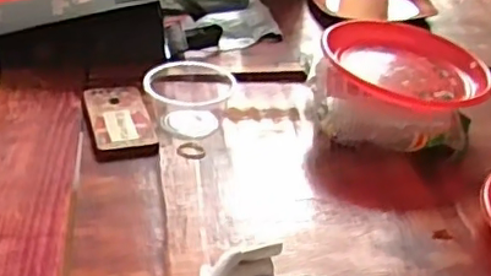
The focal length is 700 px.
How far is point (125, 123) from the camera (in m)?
0.902
